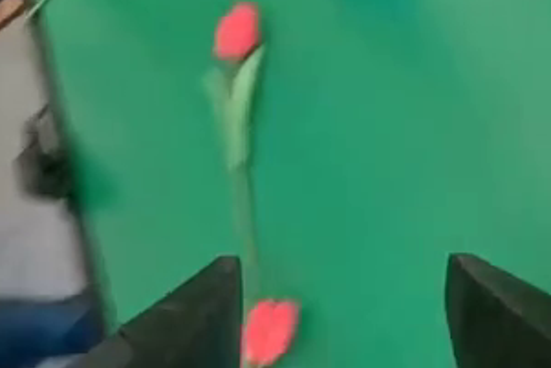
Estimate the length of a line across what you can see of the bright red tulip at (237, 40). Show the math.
Actual size ≈ 5.6 cm
Edges: (237, 4), (237, 61)
Size in the image = 61 - 4 = 57 px
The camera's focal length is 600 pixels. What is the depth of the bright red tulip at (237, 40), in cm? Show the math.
Distance from the camera = focal length × actual size / size in the image = 600 × 5.6 / 57 = 58.9 cm
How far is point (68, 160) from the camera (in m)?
0.626
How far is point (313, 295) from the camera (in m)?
0.472
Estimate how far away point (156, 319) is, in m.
0.077
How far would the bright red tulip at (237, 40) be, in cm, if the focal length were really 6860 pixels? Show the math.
Distance from the camera = focal length × actual size / size in the image = 6860 × 5.6 / 57 = 674.0 cm
